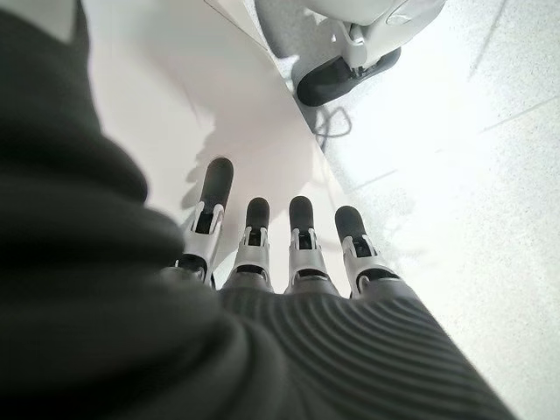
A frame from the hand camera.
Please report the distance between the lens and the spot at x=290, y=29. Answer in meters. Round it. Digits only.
0.50
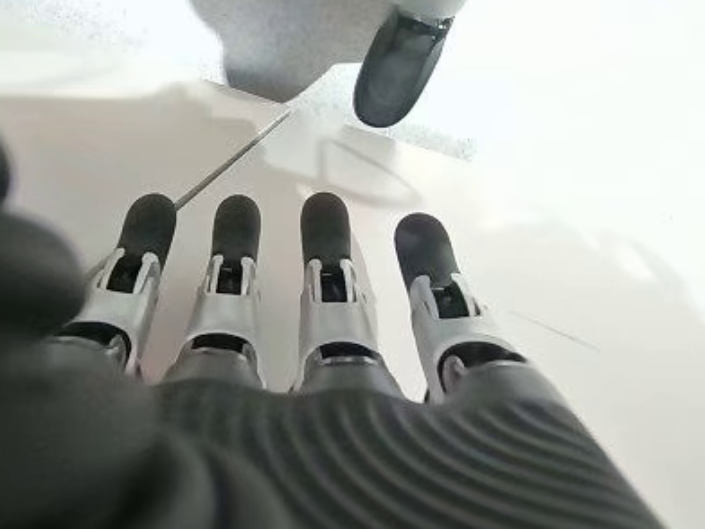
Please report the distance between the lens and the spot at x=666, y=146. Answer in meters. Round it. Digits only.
0.60
